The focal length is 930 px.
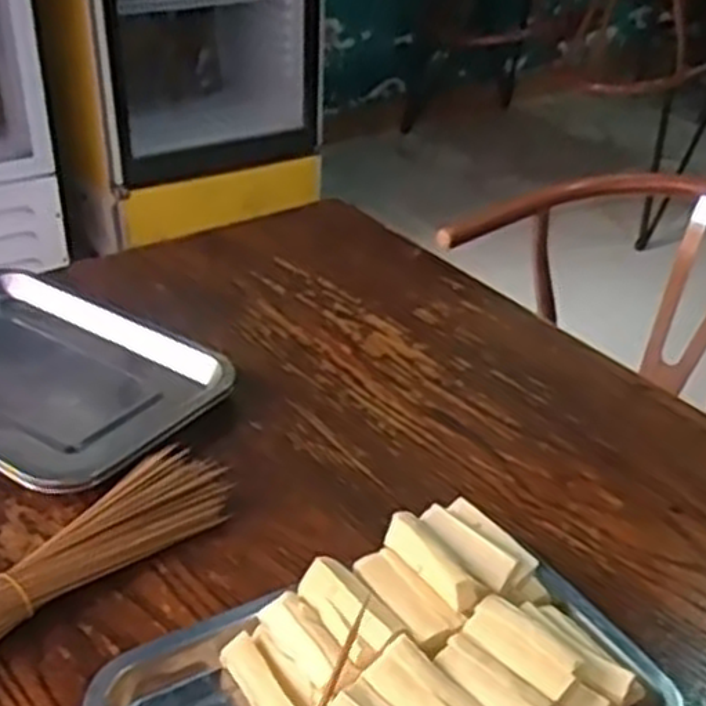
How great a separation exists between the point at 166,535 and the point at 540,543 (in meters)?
0.264

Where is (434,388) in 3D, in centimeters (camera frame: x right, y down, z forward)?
(7.1, 3.6, 81.8)

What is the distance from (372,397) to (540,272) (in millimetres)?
679

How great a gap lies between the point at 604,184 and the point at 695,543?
0.718 m

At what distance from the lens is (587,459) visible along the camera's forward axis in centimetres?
75.1

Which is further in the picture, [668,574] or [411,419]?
[411,419]

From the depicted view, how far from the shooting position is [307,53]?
2.348m

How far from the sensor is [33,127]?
210.3 centimetres

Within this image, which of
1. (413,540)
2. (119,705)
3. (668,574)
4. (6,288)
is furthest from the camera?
(6,288)

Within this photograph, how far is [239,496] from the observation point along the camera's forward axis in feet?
2.176

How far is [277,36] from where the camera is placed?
231.7 centimetres

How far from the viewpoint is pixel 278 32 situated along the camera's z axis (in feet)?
7.584

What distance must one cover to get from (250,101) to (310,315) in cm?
153.9

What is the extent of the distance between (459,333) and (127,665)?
0.476 metres

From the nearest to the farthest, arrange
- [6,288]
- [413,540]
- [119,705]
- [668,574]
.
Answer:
[119,705] < [413,540] < [668,574] < [6,288]

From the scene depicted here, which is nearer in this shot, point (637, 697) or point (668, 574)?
point (637, 697)

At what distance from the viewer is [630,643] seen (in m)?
0.565

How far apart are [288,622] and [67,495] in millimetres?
217

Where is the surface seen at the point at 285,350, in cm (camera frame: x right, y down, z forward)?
(-6.2, 0.2, 86.2)

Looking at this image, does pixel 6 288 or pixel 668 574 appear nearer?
pixel 668 574

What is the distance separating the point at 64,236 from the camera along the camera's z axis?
2181mm

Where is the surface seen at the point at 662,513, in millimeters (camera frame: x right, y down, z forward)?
(235, 125, 698)

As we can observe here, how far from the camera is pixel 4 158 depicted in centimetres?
205.6
